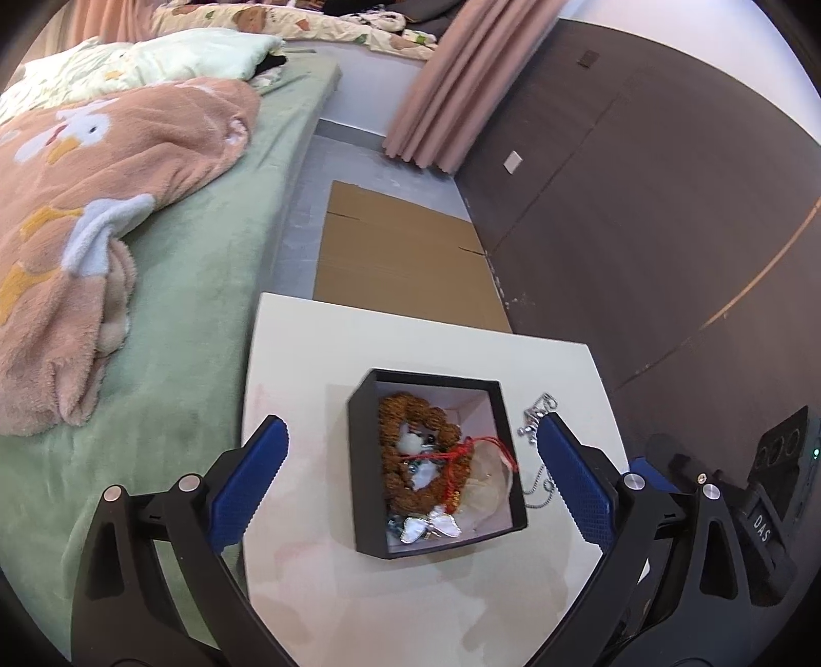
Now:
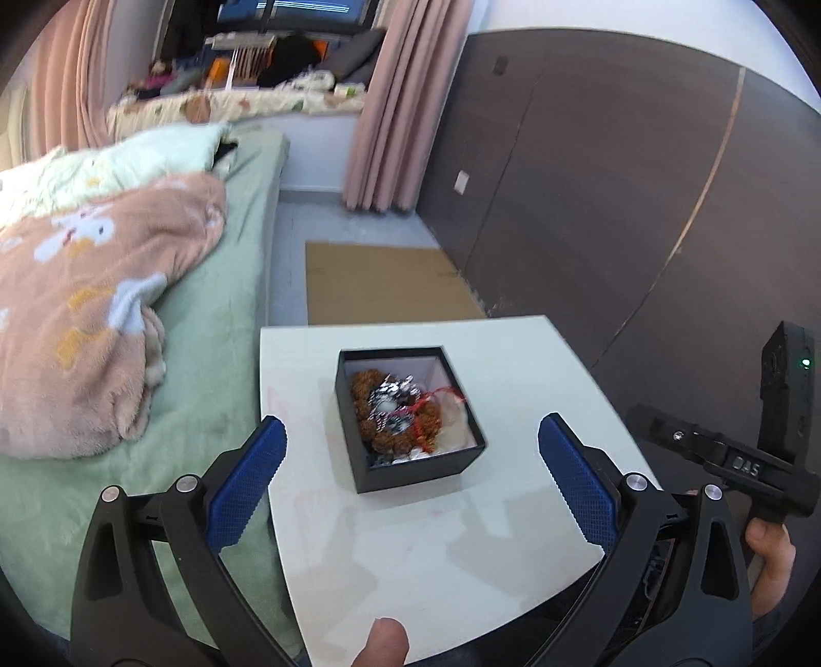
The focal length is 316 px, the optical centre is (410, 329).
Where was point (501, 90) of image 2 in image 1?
[581, 84]
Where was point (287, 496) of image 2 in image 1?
[267, 546]
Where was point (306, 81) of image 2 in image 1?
[375, 17]
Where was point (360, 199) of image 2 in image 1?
[401, 150]
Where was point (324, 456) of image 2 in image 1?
[320, 497]
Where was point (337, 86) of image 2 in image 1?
[407, 30]
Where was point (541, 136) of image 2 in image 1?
[613, 144]
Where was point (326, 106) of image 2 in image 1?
[390, 47]
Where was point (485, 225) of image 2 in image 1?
[527, 214]
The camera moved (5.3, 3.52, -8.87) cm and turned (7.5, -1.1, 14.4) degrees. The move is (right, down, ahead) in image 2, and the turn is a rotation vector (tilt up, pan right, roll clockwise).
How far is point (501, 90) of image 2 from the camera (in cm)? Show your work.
Match in image 1: (581, 84)
Lens distortion: too large to triangulate
Depth by eye ≈ 102.5 cm
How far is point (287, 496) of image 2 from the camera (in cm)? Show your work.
Match in image 1: (267, 546)
Lens distortion: too large to triangulate
Depth by eye ≈ 22.2 cm
